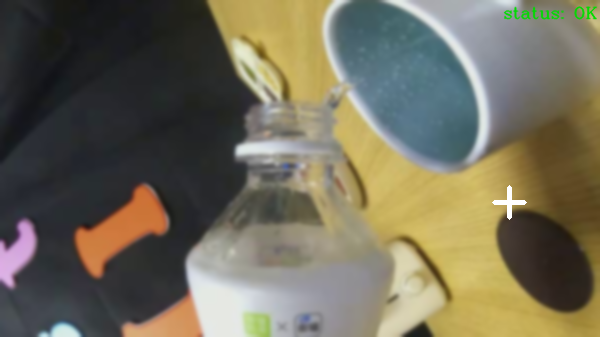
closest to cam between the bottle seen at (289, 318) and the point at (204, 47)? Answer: The bottle seen at (289, 318), I think.
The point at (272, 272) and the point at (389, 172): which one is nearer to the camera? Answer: The point at (272, 272).
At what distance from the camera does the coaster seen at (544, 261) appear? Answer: About 21.4 centimeters.
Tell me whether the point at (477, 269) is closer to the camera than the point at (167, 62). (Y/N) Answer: Y.
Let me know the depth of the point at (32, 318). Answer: I'd estimate 70.9 centimeters.
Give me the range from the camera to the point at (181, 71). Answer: 93.3 centimeters.
